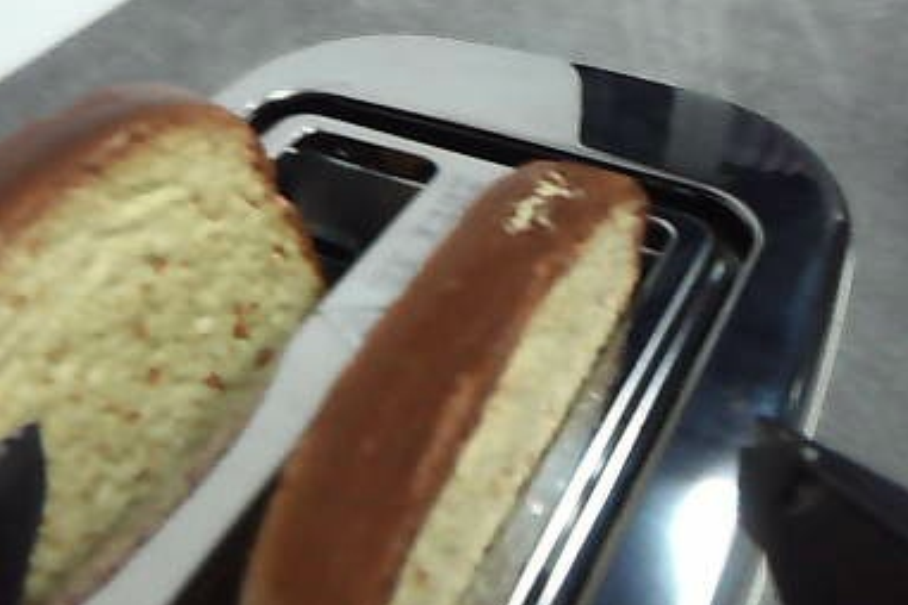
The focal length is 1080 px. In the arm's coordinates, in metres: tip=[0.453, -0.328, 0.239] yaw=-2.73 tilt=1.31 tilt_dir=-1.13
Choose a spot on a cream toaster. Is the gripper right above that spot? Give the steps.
Cream toaster: pixel (737, 384)
Where the gripper would land: (395, 457)
Error right in the image ≈ 0.055 m
Error up in the image ≈ 0.043 m
Image right, in the arm's axes = (cos(yaw), sin(yaw)) = (cos(-2.73), sin(-2.73)) = (-0.916, -0.400)
Image up, in the arm's axes = (-sin(yaw), cos(yaw)) = (0.400, -0.916)
Move = error right · image right + error up · image up = 0.055 · (-0.916, -0.400) + 0.043 · (0.400, -0.916) = (-0.033, -0.061) m
New position = tip + move = (0.453, -0.328) + (-0.033, -0.061) = (0.420, -0.389) m
Distance to move = √((-0.033)² + (-0.061)²) = 0.069 m
Lined up (within 0.02 m)? 0.069 ≥ 0.02, so no
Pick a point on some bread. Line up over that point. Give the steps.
Bread: pixel (439, 429)
Where the gripper would land: (395, 457)
Error right in the image ≈ 0.007 m
Error up in the image ≈ 0.003 m
Image right, in the arm's axes = (cos(yaw), sin(yaw)) = (cos(-2.73), sin(-2.73)) = (-0.916, -0.400)
Image up, in the arm's axes = (-sin(yaw), cos(yaw)) = (0.400, -0.916)
Move = error right · image right + error up · image up = 0.007 · (-0.916, -0.400) + 0.003 · (0.400, -0.916) = (-0.005, -0.006) m
New position = tip + move = (0.453, -0.328) + (-0.005, -0.006) = (0.448, -0.334) m
Distance to move = √((-0.005)² + (-0.006)²) = 0.008 m
Lined up already (within 0.02 m)? 0.008 < 0.02, so yes
